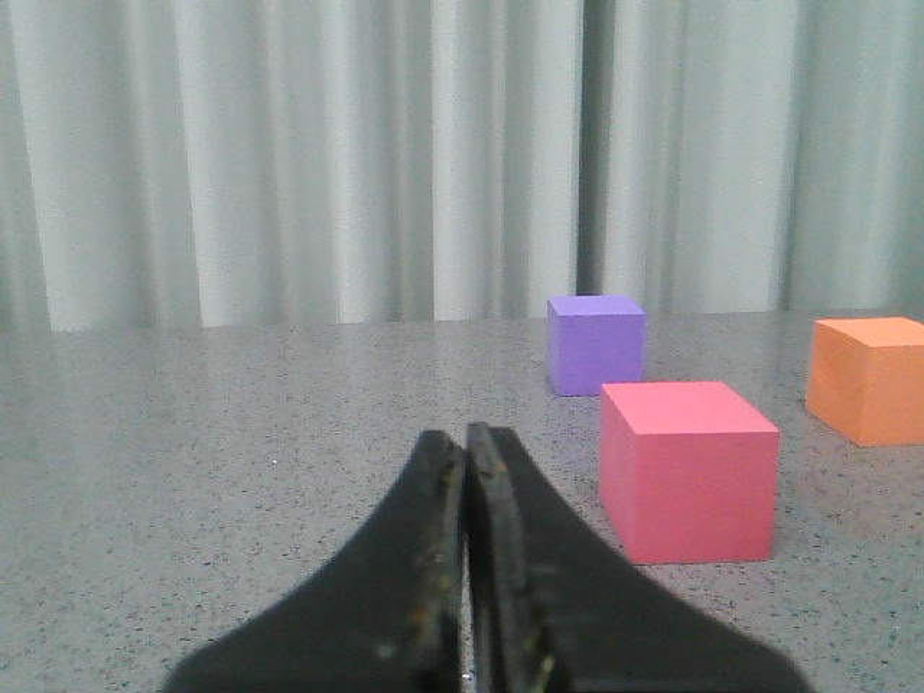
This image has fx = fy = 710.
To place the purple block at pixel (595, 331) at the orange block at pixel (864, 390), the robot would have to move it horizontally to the right in the image.
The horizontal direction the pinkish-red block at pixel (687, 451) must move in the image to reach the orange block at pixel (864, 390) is right.
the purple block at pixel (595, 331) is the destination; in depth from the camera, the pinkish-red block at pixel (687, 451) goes farther
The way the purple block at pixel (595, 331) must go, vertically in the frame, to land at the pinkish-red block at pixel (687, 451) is down.
